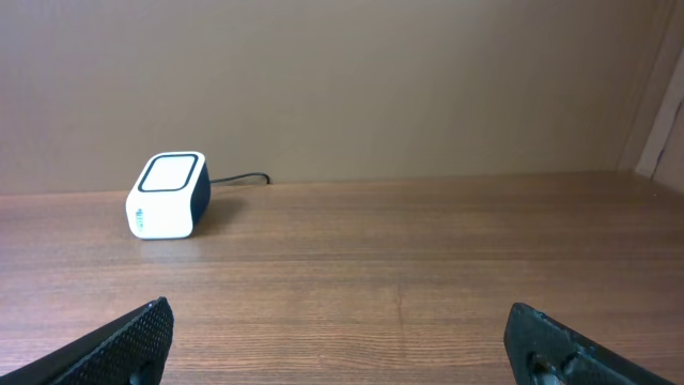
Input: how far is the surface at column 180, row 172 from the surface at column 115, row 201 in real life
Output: Straight line: 0.191 metres.
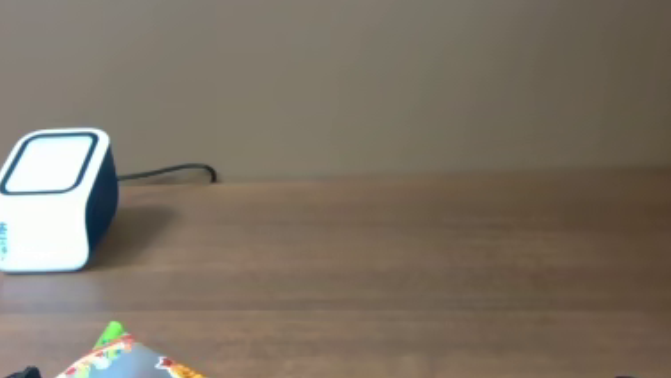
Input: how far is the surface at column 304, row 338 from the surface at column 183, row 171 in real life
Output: Straight line: 0.306 metres.
